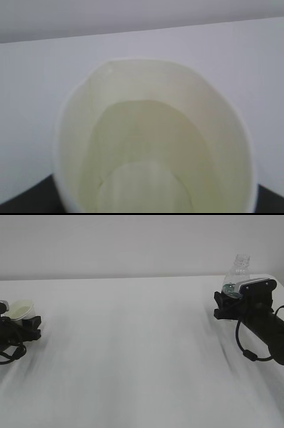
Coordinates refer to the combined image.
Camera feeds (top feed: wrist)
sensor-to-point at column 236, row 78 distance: 225 mm
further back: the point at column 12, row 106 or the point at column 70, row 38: the point at column 70, row 38
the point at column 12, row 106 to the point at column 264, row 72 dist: 254 mm
